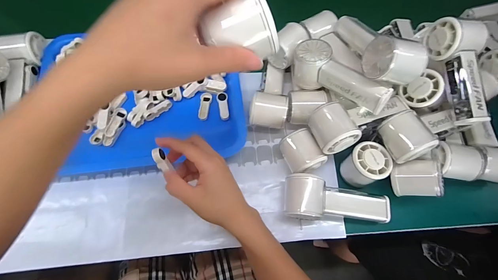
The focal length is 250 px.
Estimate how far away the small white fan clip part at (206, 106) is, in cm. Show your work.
Edges: (206, 92), (203, 120)
Actual span ≈ 4.8 cm
Span in the image = √((206 − 203)² + (120 − 92)²) = 28 px
Distance = focal length × actual span ÷ span in the image = 250 × 4.8 ÷ 28 = 42.9 cm
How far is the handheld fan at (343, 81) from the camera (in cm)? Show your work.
Edges: (294, 51), (380, 111)
Actual span ≈ 15.8 cm
Span in the image = √((380 − 294)² + (111 − 51)²) = 105 px
Distance = focal length × actual span ÷ span in the image = 250 × 15.8 ÷ 105 = 37.6 cm
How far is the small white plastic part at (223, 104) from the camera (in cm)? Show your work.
Edges: (221, 92), (224, 120)
Actual span ≈ 4.8 cm
Span in the image = √((224 − 221)² + (120 − 92)²) = 28 px
Distance = focal length × actual span ÷ span in the image = 250 × 4.8 ÷ 28 = 42.9 cm
